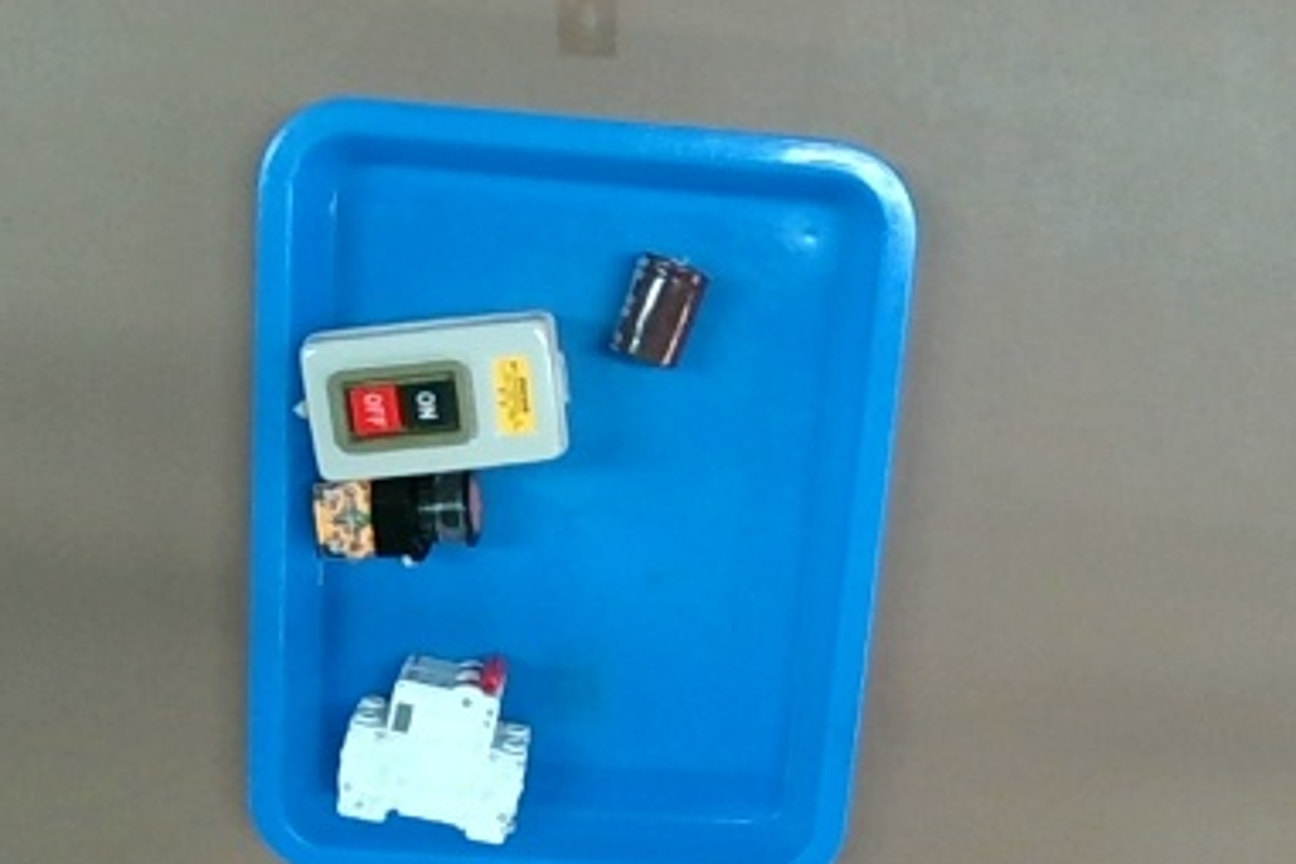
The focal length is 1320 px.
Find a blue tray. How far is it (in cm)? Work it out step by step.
Position in the image: (665, 579)
Edges: (254, 479), (877, 534)
Size in the image = sqrt((877 - 254)^2 + (534 - 479)^2) = 625 px
True size: about 26.2 cm
Depth = focal length * true size / size in the image = 1320 * 26.2 / 625 = 55.3 cm
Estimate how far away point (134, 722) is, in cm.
59.6
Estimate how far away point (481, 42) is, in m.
0.535
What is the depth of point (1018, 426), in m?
0.583
